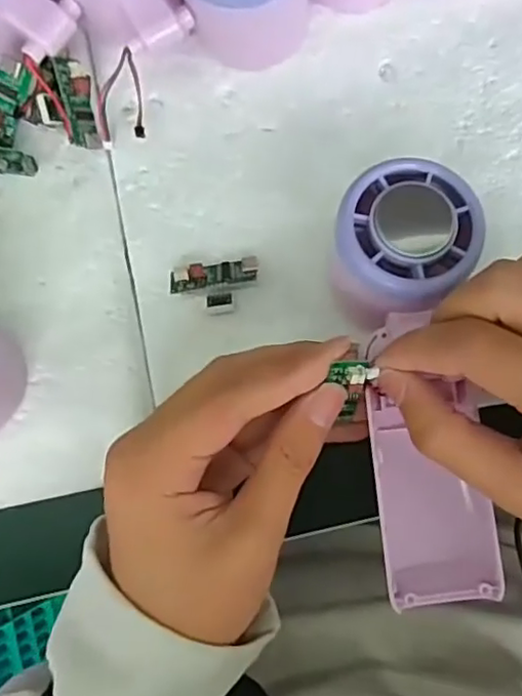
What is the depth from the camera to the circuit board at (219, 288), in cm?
28.2
